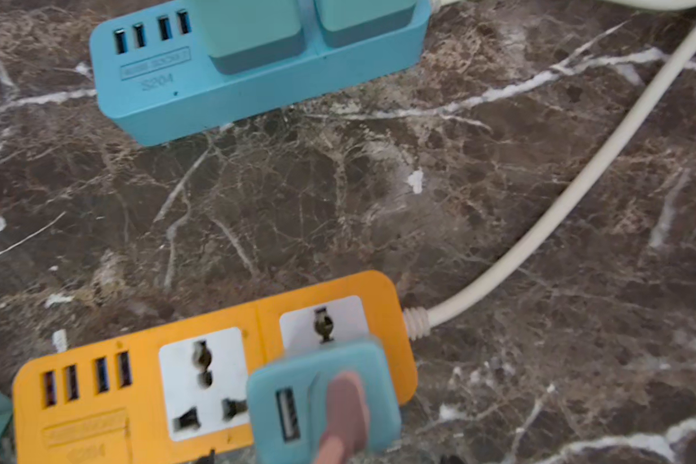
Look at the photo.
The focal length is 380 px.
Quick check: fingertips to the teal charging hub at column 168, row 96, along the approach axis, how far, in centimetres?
Roughly 11 centimetres
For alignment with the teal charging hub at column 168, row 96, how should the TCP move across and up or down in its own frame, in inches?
Left by 3 inches, then up by 2 inches
